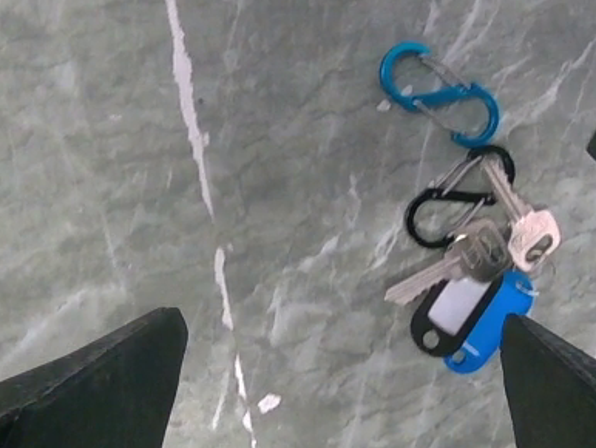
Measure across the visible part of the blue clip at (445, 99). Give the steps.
True size ≈ 5.2 cm
Edges: (384, 55), (493, 134)
Apparent size = √((493 − 384)² + (134 − 55)²) = 135 px
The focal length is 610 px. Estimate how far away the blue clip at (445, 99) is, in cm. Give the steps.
Distance = focal length × true size / apparent size = 610 × 5.2 / 135 = 23.5 cm
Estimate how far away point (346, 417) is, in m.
0.244
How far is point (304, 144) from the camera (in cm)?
22.2
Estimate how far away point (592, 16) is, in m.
0.241
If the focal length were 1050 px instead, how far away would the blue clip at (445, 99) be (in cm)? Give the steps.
Distance = focal length × true size / apparent size = 1050 × 5.2 / 135 = 40.4 cm
